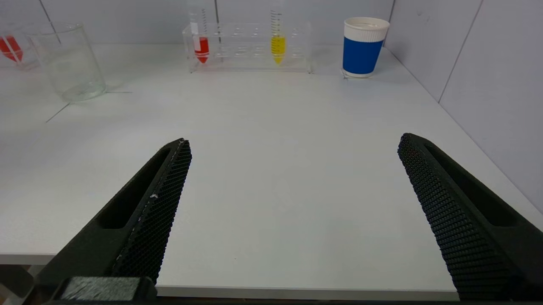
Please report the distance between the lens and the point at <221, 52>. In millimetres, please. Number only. 576
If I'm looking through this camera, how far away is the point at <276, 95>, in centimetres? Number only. 46
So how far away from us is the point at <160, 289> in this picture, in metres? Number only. 0.21
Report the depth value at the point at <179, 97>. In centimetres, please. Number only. 46
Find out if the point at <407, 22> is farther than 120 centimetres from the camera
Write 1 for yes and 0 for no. 0
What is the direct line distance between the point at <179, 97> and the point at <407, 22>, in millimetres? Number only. 471
